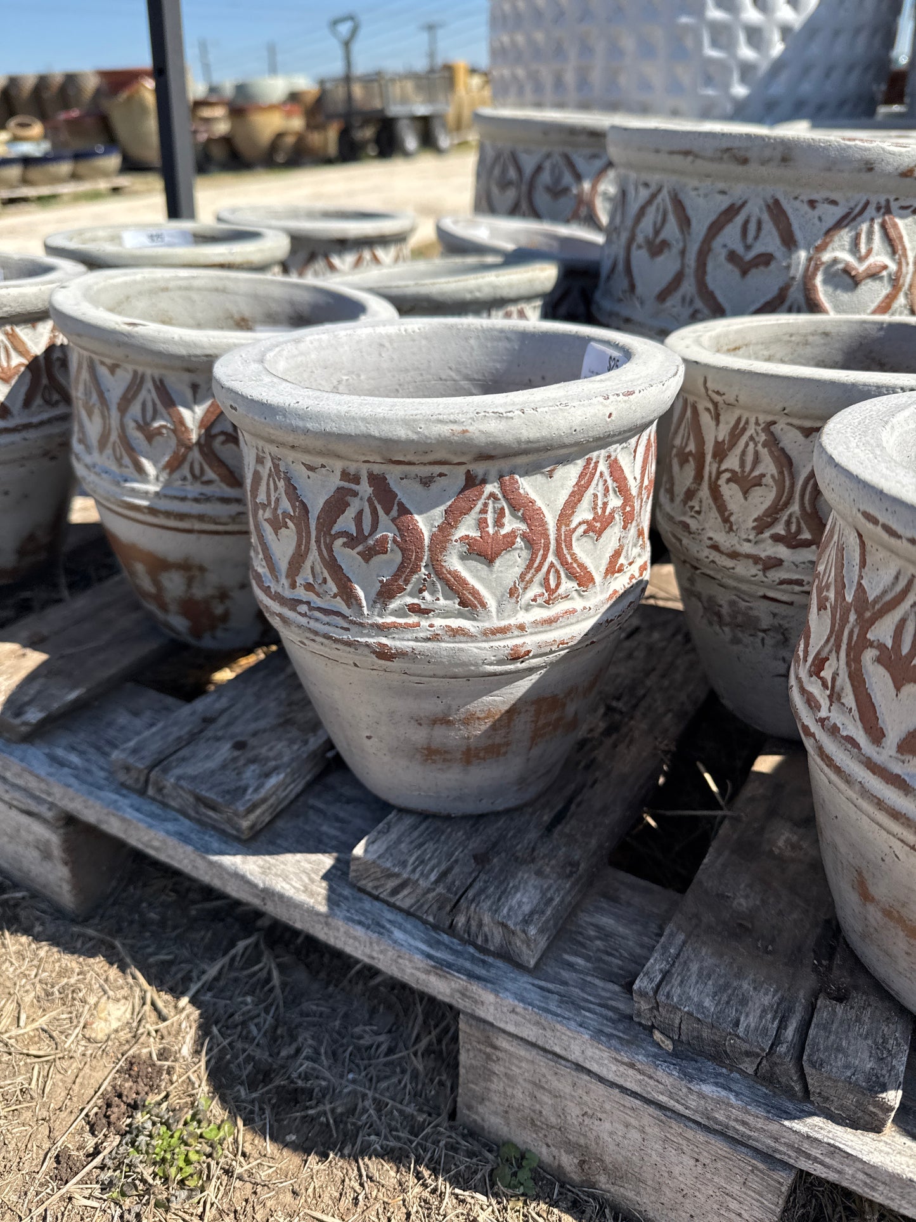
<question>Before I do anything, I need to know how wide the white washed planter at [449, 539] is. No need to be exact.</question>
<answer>Approximately 30 cm</answer>
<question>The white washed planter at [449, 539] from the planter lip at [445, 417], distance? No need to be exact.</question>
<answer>Approximately 8 cm</answer>
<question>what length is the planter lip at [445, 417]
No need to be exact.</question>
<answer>Approximately 27 cm</answer>
